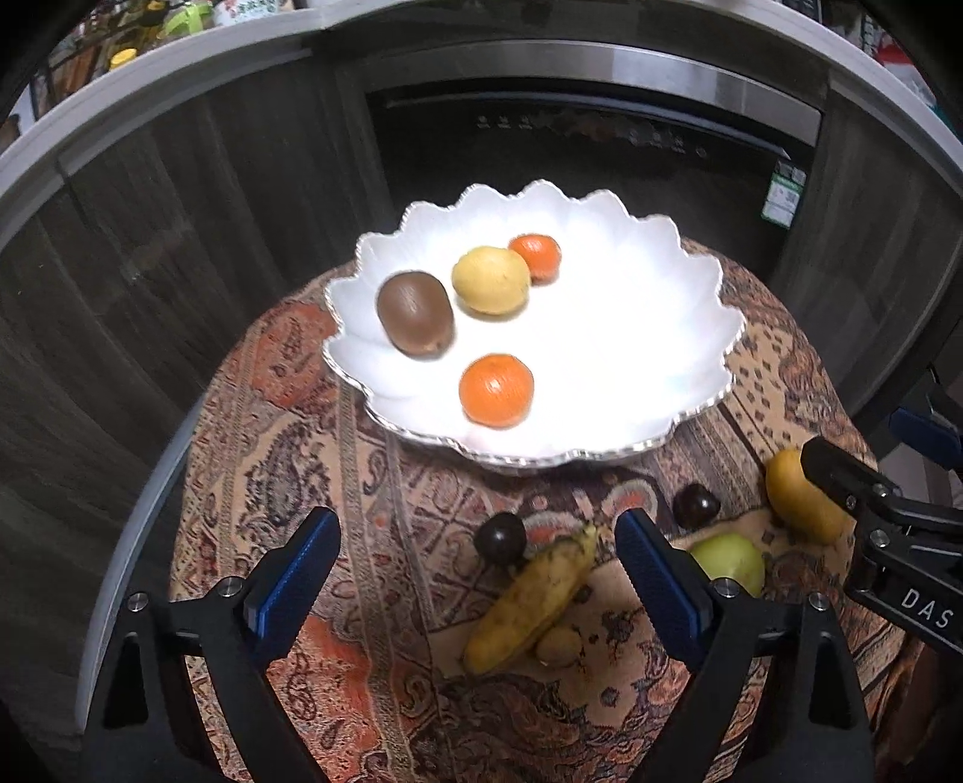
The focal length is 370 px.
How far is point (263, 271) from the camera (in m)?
0.40
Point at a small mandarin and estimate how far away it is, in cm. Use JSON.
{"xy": [496, 387], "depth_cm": 21.0}
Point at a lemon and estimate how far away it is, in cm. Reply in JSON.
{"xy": [489, 278], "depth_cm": 25.5}
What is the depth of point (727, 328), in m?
0.20
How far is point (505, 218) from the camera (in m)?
0.32
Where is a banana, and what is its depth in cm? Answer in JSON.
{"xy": [536, 599], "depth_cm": 15.8}
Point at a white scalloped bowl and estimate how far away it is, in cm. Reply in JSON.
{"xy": [623, 344], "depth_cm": 26.4}
